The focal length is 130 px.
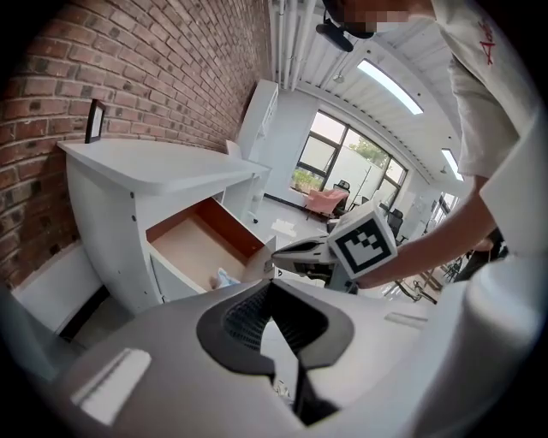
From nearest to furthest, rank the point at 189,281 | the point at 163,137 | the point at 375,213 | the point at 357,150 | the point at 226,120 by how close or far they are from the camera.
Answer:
1. the point at 375,213
2. the point at 189,281
3. the point at 163,137
4. the point at 226,120
5. the point at 357,150

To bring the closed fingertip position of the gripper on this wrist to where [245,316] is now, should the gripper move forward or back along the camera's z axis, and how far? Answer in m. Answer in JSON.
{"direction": "back", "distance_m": 0.040}

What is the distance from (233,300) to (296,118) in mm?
3437

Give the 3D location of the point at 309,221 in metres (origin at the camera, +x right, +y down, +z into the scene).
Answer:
(0.843, 0.101, 2.741)

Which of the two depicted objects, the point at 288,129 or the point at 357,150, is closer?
the point at 288,129

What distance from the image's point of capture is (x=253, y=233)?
0.48 m

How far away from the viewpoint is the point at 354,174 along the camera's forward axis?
3.19 meters

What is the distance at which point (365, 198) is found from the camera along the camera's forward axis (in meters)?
2.75

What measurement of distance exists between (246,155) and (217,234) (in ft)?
4.97

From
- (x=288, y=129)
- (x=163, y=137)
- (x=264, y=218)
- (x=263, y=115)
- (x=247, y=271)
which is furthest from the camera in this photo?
(x=288, y=129)

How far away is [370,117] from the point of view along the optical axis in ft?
7.44

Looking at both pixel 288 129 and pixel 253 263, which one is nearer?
pixel 253 263

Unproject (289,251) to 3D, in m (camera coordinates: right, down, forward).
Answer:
(0.037, 0.065, 0.242)

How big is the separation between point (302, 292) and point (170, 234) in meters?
0.38

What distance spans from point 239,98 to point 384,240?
6.103 feet

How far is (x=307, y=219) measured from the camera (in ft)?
9.29

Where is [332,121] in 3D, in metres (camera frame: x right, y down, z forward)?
(1.602, -2.501, 2.704)

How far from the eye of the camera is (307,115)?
2487mm

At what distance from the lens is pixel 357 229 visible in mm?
129

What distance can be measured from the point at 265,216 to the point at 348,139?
3.07 metres

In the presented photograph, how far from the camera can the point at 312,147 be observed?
3.00m

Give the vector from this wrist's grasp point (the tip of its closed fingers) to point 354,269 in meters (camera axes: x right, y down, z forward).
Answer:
(0.092, 0.009, 0.024)

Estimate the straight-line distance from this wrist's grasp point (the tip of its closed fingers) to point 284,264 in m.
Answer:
0.11

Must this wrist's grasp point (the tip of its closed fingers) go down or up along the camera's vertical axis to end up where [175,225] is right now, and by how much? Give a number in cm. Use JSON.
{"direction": "up", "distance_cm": 2.9}

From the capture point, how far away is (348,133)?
2.77 m

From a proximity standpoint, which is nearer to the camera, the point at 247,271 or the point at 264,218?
the point at 247,271

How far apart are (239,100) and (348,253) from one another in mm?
1872
